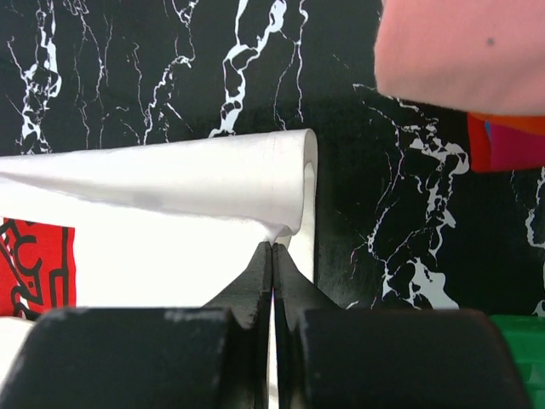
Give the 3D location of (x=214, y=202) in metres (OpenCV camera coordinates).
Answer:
(-0.037, -0.003, 0.198)

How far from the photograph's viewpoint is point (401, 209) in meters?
0.185

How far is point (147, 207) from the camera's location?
0.725 ft

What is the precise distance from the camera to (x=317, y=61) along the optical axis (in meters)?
0.200

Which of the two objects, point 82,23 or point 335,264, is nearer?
point 335,264

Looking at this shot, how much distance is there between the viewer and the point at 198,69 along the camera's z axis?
23.3 cm

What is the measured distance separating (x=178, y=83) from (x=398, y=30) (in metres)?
0.185

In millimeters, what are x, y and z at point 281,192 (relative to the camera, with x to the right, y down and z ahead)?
(3, -8, 177)

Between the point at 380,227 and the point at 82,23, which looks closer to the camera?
the point at 380,227

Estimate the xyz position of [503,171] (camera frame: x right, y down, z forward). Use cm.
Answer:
(11.4, -1.8, 16.5)

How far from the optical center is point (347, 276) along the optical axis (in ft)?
0.650

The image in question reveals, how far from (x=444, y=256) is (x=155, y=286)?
7.86 inches

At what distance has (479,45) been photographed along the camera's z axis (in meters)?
0.088

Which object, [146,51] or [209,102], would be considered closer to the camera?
[209,102]

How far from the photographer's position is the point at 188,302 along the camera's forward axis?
0.789 ft

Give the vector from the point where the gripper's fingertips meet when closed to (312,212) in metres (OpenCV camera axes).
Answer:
(0.024, -0.017, 0.052)

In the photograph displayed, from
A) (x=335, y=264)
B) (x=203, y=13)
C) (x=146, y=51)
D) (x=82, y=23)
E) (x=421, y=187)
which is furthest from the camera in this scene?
(x=82, y=23)

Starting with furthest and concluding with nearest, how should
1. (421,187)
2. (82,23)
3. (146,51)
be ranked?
(82,23)
(146,51)
(421,187)

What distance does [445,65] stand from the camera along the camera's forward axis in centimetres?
9.4

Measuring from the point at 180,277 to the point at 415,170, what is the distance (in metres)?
0.172

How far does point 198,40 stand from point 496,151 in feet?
0.649

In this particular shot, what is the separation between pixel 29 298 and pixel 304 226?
29.2 cm

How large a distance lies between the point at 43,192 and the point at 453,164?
0.287 metres

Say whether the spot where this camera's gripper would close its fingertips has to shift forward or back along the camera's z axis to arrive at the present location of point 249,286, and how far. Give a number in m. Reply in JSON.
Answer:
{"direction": "back", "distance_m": 0.054}

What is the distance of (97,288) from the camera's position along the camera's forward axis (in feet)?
0.916

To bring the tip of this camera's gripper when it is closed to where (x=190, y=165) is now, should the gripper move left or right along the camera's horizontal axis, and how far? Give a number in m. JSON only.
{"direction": "left", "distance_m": 0.050}

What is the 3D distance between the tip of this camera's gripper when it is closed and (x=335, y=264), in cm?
6.5
